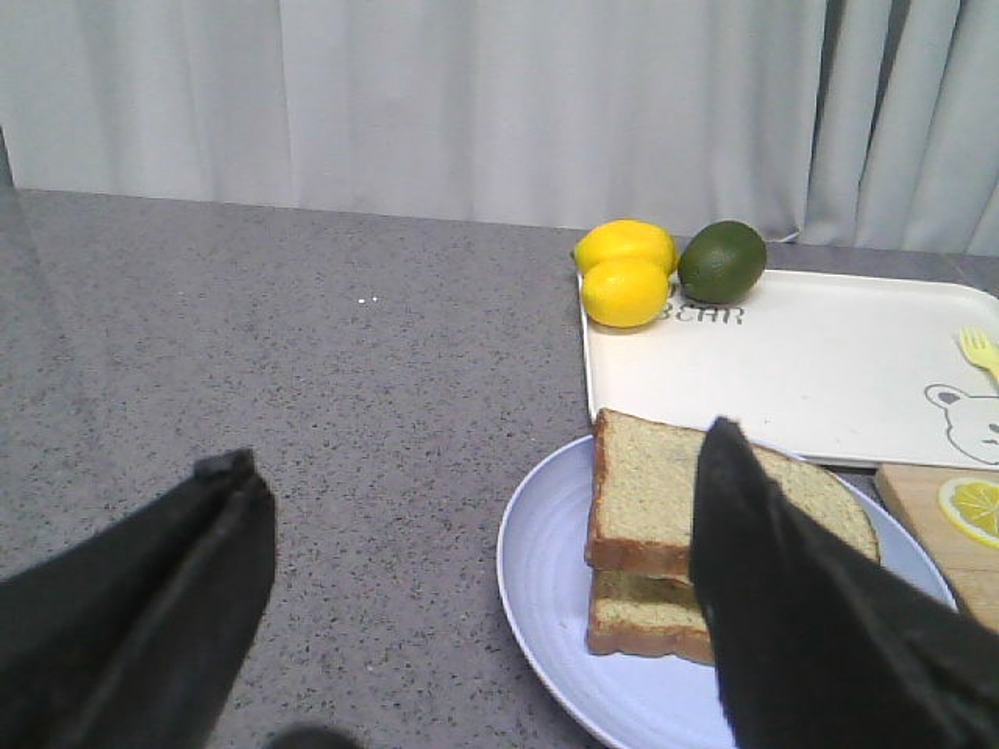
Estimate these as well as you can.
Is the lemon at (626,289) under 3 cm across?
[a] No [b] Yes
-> a
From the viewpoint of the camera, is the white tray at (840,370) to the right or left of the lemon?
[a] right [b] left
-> a
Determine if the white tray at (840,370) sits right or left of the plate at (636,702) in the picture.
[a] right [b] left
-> a
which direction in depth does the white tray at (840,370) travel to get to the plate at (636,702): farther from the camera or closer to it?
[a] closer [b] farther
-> a
